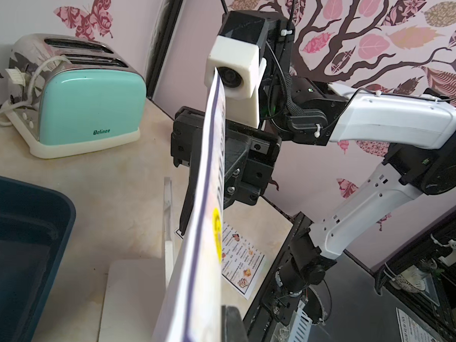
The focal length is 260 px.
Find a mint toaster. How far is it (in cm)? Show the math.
Position in the image: (80, 115)
Edges: (65, 155), (83, 39)
Apparent size = sqrt((83 - 65)^2 + (155 - 39)^2) = 117 px
Actual size: about 25.5 cm
Distance from the camera = focal length * actual size / apparent size = 260 * 25.5 / 117 = 56.7 cm
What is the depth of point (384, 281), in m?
0.772
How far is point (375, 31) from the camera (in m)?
0.634
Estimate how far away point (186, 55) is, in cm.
91.4
